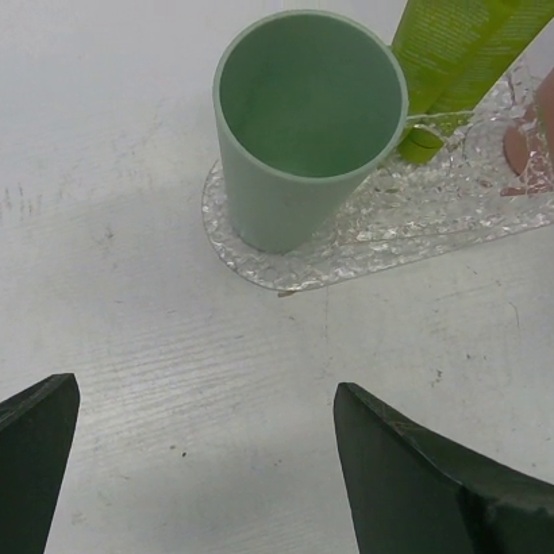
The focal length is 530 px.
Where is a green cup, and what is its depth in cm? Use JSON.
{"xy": [310, 91], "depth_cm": 28.5}
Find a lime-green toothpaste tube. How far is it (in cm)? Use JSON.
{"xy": [454, 46], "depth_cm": 25.1}
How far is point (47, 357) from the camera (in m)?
0.340
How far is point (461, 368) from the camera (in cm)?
35.0
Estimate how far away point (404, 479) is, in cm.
9.1
